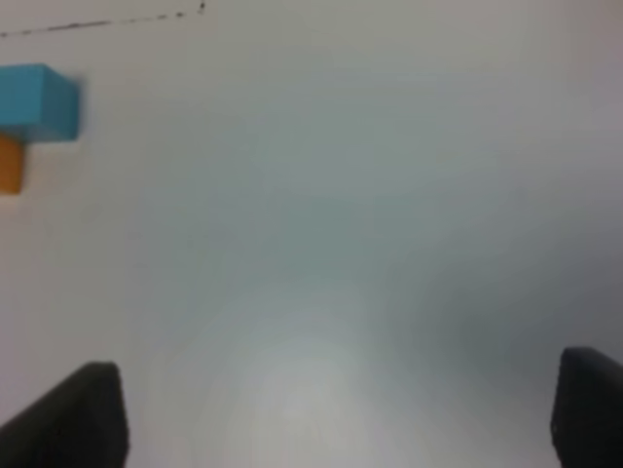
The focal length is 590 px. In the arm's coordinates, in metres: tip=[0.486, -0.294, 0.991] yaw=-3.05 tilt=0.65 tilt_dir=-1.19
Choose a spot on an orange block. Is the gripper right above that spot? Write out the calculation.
Orange block: pixel (12, 150)
Where the gripper would land: (385, 375)
Offset right in the picture ≈ -0.222 m
Offset up in the picture ≈ 0.134 m
Picture right, in the arm's axes = (cos(yaw), sin(yaw)) = (cos(-3.05), sin(-3.05)) = (-0.996, -0.091)
Picture up, in the arm's axes = (-sin(yaw), cos(yaw)) = (0.091, -0.996)
Move = offset right * picture right + offset up * picture up = -0.222 * (-0.996, -0.091) + 0.134 * (0.091, -0.996) = (0.233, -0.113) m
Goal = tip + move = (0.486, -0.294) + (0.233, -0.113) = (0.719, -0.407) m
Length of the move = sqrt(0.233^2 + (-0.113)^2) = 0.259 m
Lined up (within 0.02 m)? 0.259 >= 0.02, so no
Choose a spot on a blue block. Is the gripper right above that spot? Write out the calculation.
Blue block: pixel (40, 101)
Where the gripper would land: (385, 375)
Offset right in the picture ≈ -0.189 m
Offset up in the picture ≈ 0.152 m
Picture right, in the arm's axes = (cos(yaw), sin(yaw)) = (cos(-3.05), sin(-3.05)) = (-0.996, -0.091)
Picture up, in the arm's axes = (-sin(yaw), cos(yaw)) = (0.091, -0.996)
Move = offset right * picture right + offset up * picture up = -0.189 * (-0.996, -0.091) + 0.152 * (0.091, -0.996) = (0.202, -0.134) m
Goal = tip + move = (0.486, -0.294) + (0.202, -0.134) = (0.688, -0.428) m
Length of the move = sqrt(0.202^2 + (-0.134)^2) = 0.242 m
Lined up (within 0.02 m)? 0.242 >= 0.02, so no
